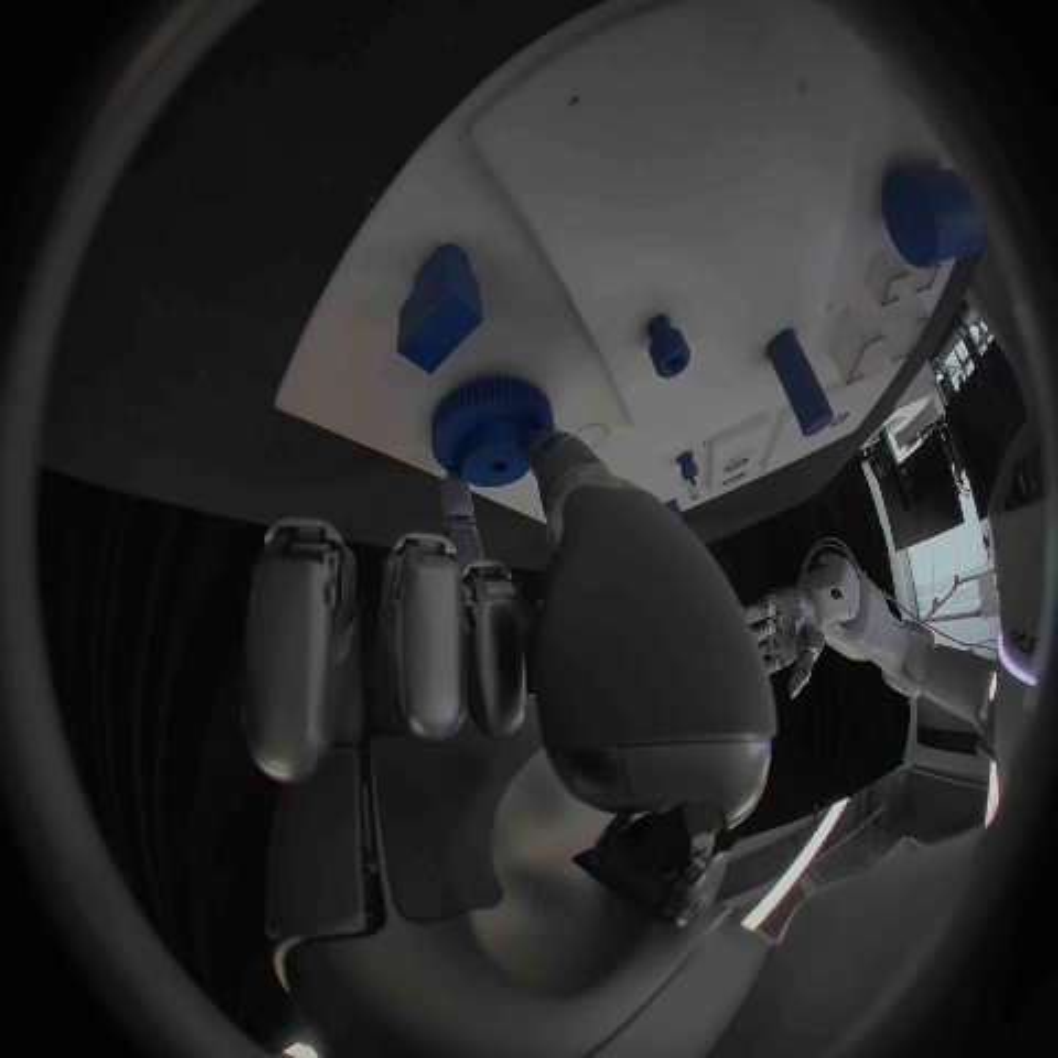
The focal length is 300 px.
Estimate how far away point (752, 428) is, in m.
0.181
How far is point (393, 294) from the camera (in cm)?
7.9
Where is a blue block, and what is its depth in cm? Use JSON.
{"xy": [439, 305], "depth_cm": 6.2}
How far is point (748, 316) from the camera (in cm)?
8.6
